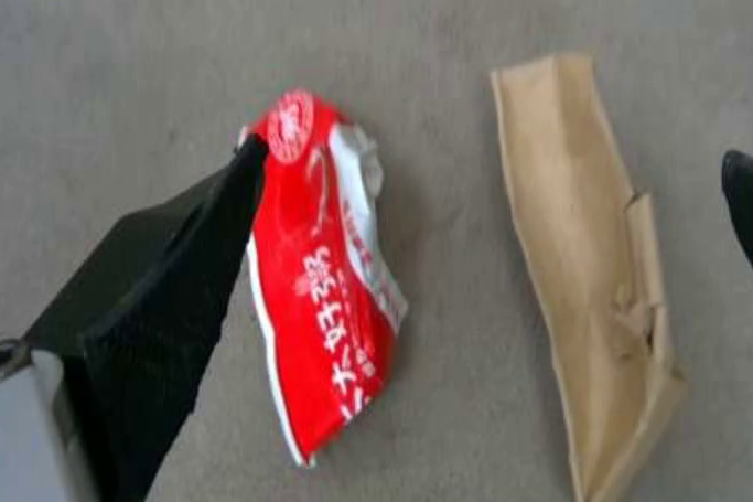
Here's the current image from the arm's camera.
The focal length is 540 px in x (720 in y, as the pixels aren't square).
Q1. How wide should I open the fingers to get around the tan paper bag, in cm?
A1. 6.9 centimetres

Q2. What's the range from the camera to the tan paper bag, in cm?
A2. 30.8 centimetres

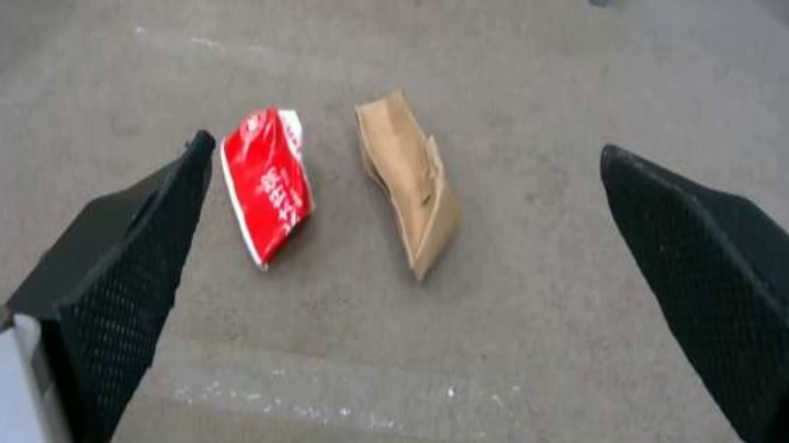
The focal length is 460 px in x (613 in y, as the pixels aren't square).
Q3. How wide should I open the fingers to get around the bag, in cm?
A3. 7.2 centimetres

Q4. What's the range from the camera to the bag, in cm?
A4. 52.2 centimetres

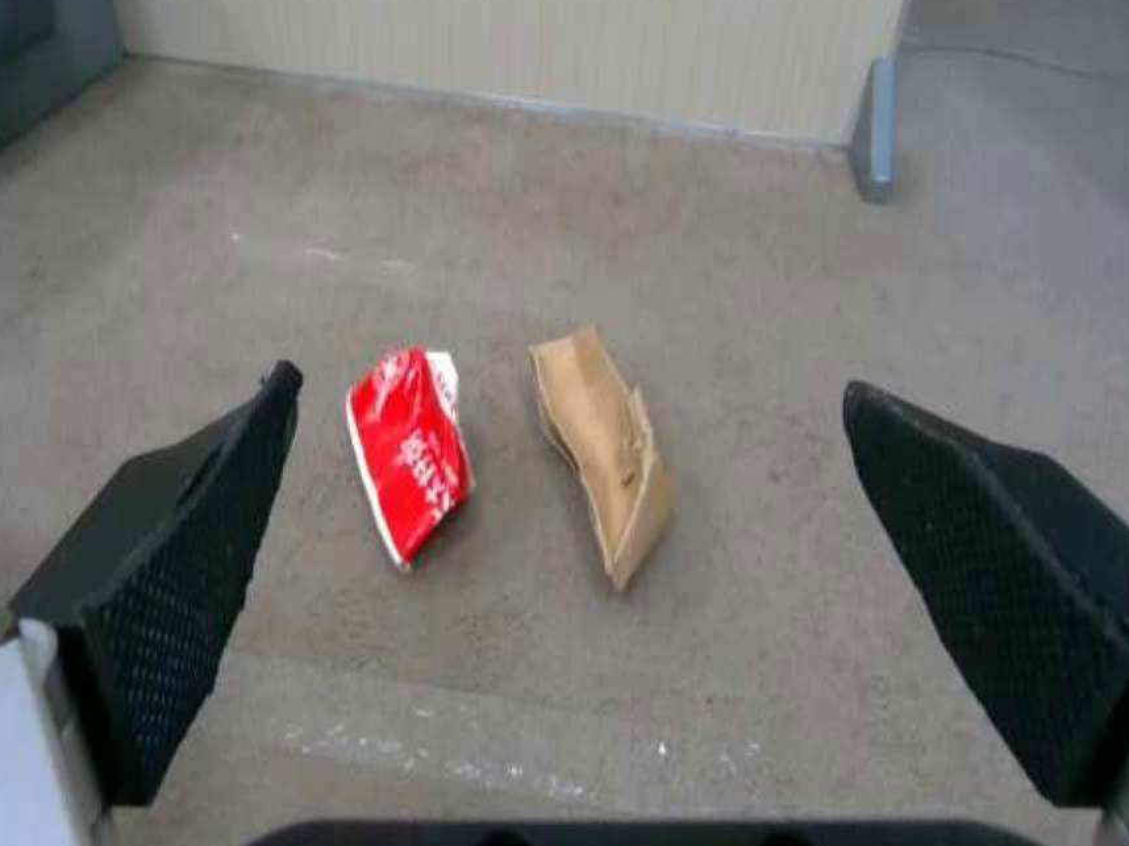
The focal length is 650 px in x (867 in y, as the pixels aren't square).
Q5. What's the range from the camera to the flattened tan paper bag, in cm?
A5. 52.2 centimetres

